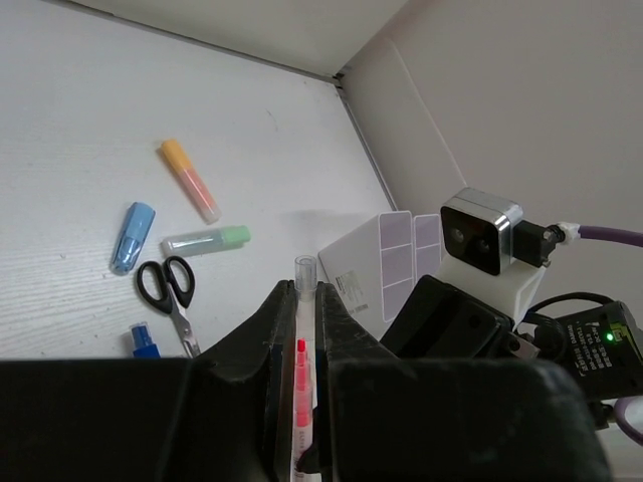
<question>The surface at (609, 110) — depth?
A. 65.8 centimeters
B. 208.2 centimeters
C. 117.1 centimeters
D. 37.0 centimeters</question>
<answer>A</answer>
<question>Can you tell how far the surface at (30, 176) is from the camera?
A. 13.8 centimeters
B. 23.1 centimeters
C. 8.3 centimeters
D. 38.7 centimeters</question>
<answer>D</answer>
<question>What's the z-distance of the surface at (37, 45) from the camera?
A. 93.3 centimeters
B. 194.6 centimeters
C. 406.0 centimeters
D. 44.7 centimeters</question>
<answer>D</answer>
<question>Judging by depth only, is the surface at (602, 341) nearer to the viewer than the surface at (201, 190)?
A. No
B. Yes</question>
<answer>B</answer>
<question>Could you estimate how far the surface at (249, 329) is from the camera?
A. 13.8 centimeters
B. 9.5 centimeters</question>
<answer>B</answer>
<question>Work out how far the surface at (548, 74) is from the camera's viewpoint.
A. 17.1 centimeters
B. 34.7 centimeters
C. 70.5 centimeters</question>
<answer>C</answer>
